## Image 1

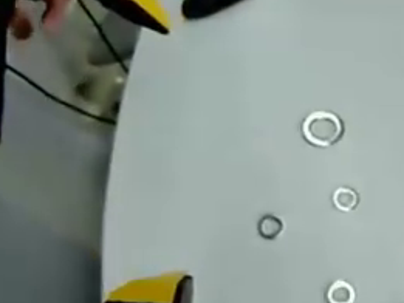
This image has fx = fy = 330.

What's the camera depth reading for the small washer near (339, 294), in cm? That's 17.8 cm.
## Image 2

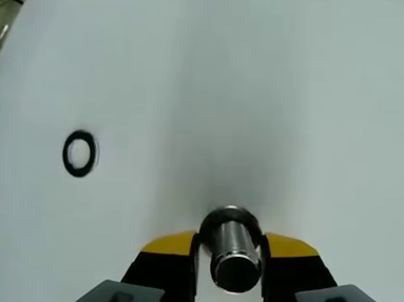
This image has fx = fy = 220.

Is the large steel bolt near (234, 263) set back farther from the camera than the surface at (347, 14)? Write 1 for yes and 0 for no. 0
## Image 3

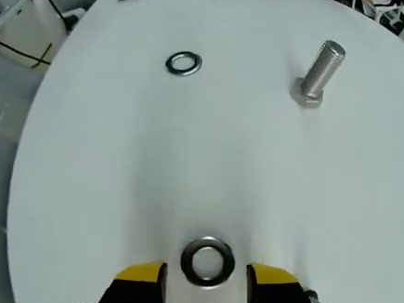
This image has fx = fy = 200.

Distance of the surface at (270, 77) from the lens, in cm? 17.2 cm.
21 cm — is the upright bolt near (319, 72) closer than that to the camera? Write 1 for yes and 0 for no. 1
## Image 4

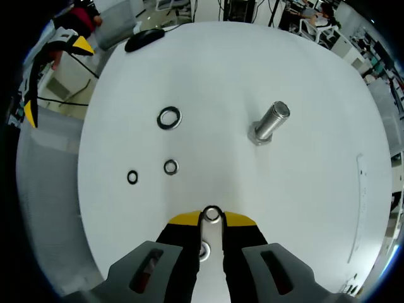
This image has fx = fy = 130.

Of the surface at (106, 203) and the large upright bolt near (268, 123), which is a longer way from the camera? The surface at (106, 203) is the more distant one.
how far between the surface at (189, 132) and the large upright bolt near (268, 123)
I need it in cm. Roughly 9.4 cm in a straight line.
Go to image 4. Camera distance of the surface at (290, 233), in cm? About 13.2 cm.
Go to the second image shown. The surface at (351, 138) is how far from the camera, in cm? Maybe 13.6 cm.
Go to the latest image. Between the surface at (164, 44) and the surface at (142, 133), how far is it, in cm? Approximately 22.4 cm.
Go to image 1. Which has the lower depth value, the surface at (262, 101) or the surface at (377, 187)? The surface at (377, 187), by the look of it.
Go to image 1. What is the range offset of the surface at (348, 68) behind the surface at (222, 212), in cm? Around 4.1 cm, I think.
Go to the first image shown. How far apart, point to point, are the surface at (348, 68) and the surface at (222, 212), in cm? Around 17.9 cm.
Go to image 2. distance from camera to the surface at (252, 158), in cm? About 14.1 cm from the camera.
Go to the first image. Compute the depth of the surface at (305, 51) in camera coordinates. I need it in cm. Approximately 31.3 cm.
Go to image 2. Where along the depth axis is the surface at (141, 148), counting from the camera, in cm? About 14.8 cm from the camera.
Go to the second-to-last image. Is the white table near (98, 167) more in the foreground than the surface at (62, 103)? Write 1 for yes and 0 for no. 1
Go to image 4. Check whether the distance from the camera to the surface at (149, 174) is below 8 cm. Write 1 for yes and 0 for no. 0
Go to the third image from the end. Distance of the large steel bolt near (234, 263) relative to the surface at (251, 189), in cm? Around 6.9 cm.
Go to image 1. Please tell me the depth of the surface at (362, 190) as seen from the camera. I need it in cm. About 21.0 cm.
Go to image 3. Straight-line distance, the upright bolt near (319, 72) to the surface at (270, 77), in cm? I'd say 5.3 cm.
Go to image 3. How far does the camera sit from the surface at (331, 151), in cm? That's 14.4 cm.
